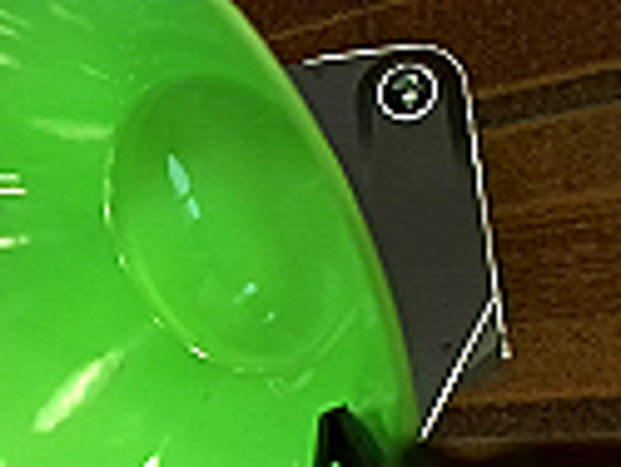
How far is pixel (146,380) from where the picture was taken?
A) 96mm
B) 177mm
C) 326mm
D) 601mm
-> B) 177mm
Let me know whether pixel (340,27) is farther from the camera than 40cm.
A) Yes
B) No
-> A) Yes
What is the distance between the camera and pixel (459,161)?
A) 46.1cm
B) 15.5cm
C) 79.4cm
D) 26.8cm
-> A) 46.1cm
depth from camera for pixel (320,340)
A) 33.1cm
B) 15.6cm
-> B) 15.6cm
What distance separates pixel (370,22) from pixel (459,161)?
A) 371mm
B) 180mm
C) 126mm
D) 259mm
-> A) 371mm
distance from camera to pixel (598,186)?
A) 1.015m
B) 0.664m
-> B) 0.664m
